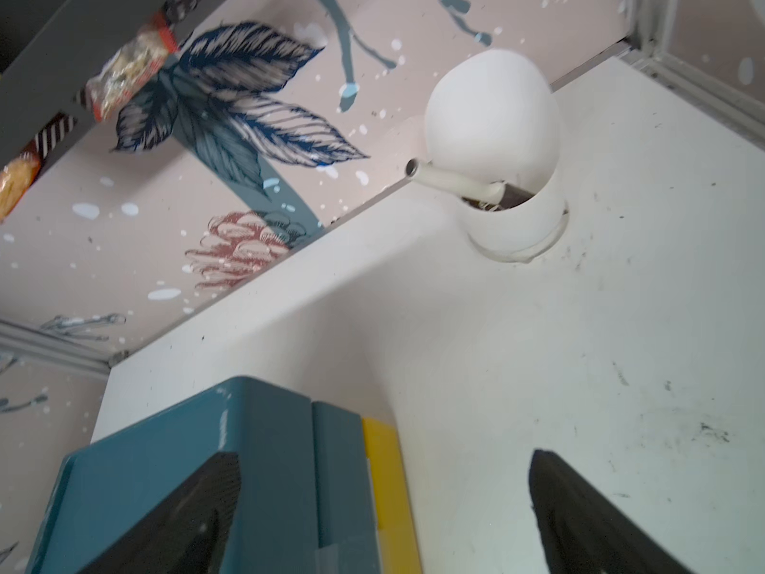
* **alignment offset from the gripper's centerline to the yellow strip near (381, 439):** left: 1 millimeter, down: 186 millimeters
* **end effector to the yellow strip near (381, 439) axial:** 162 millimeters
